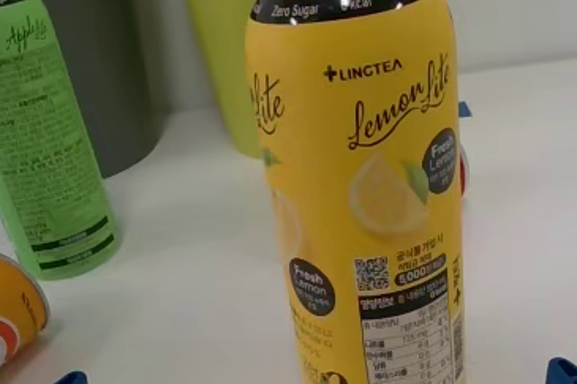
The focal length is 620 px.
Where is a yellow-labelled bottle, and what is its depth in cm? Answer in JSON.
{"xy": [351, 73], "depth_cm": 16.0}
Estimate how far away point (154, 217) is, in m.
0.442
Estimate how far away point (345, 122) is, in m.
0.166
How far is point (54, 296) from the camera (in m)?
0.367
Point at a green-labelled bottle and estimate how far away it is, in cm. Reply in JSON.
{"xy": [3, 67], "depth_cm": 31.9}
